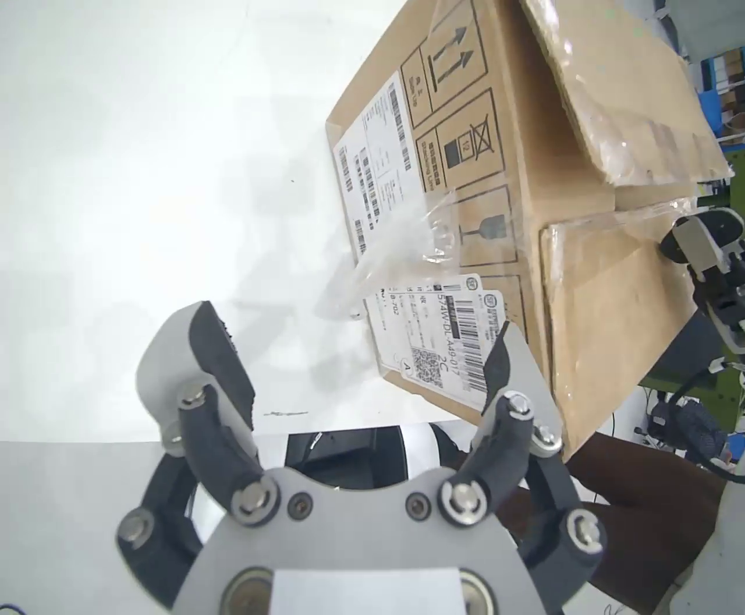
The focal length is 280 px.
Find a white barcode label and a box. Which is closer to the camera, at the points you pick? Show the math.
White barcode label: at (342, 152), depth ~ 21.7 cm
Box: at (474, 133), depth ~ 11.3 cm
Depths: 11.3 < 21.7
Closer to the camera: box
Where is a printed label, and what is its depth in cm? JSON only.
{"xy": [435, 333], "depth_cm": 18.2}
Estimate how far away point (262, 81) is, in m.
0.204
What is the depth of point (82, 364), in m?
0.167
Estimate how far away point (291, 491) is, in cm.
6.0
